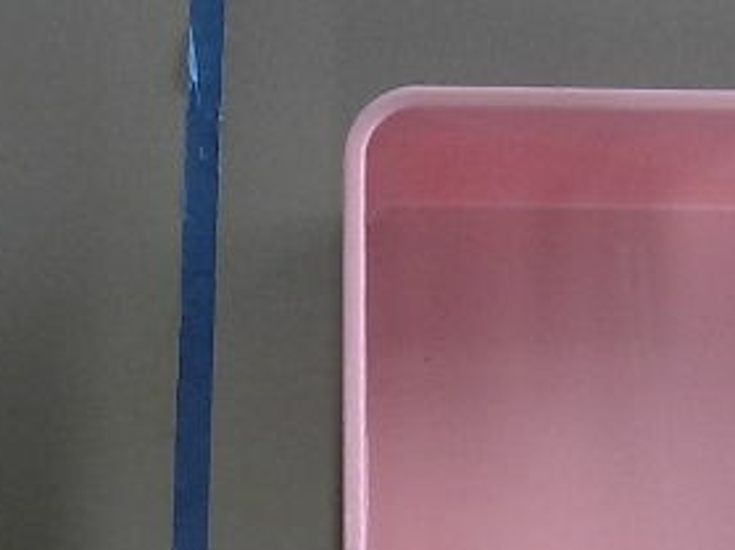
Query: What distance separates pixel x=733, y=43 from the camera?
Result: 363 millimetres.
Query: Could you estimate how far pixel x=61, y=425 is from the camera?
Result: 341 millimetres.
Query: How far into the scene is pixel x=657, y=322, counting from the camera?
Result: 352 millimetres.
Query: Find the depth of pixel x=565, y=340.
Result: 350 millimetres.
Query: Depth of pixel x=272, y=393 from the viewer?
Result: 346 millimetres.
